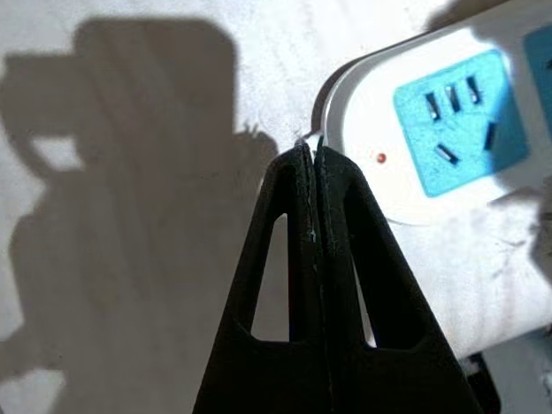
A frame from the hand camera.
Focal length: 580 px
**Question:** Estimate how far from the lens the white power strip at (455, 125) is. I need it in centimeters. A rough figure will do. Write numbers in words.
**Answer:** nineteen centimetres

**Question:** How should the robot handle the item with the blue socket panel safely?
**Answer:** Grip it by its outer plastic casing and keep the fingertips out of the socket slots.

**Question:** Compute the norm of the vector from the white power strip at (455, 125) to the point at (93, 323). I need it in centimeters. A rough figure will do. Write numbers in words.
**Answer:** fourteen centimetres

**Question:** The point at (98, 7) is how far from the camera in centimeters? A rough figure will do. Write numbers in words.
**Answer:** nineteen centimetres

**Question:** Tell me how far into the scene the point at (94, 134) sits, measured from the camera. I need it in centimeters. A rough figure will do. Write numbers in words.
**Answer:** twenty centimetres

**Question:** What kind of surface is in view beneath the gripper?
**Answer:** It is a pale, slightly marked flat surface, brightly lit in places with dark shadows cast across it.

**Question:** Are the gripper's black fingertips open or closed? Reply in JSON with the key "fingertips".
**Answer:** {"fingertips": "closed"}

